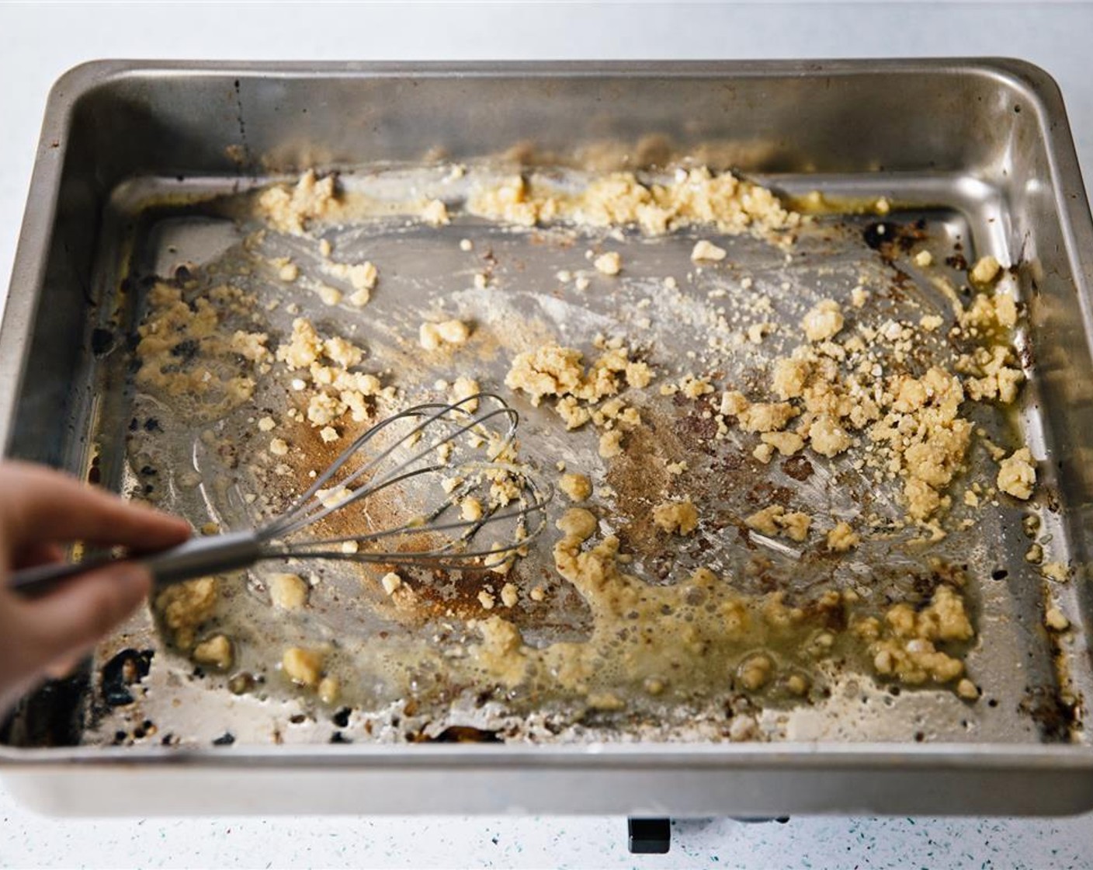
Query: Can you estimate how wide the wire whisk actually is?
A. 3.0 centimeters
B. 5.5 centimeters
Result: B.
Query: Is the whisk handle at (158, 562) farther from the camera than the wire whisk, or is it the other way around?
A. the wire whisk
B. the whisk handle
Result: A.
